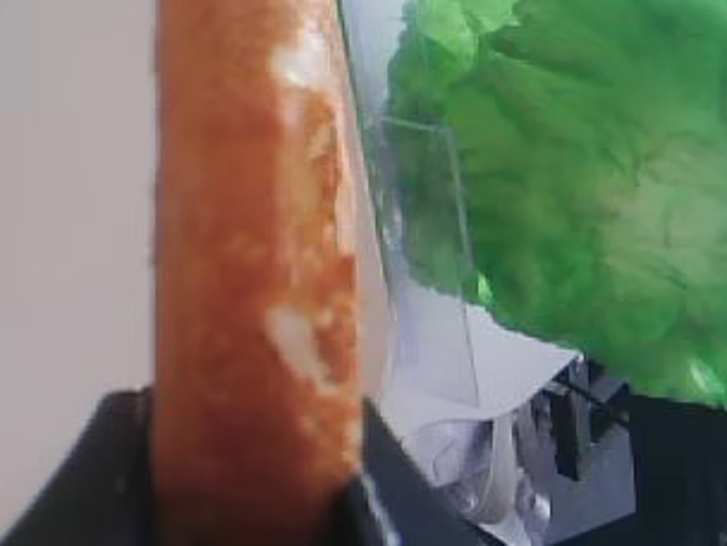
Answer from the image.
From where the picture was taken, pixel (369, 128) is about 28 cm away.
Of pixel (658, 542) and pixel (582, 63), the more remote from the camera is pixel (658, 542).
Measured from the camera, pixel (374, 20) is 27 cm away.
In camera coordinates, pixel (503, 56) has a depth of 26 cm.
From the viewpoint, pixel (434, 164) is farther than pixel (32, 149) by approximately 6 cm.
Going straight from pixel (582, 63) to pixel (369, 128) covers 5 cm.
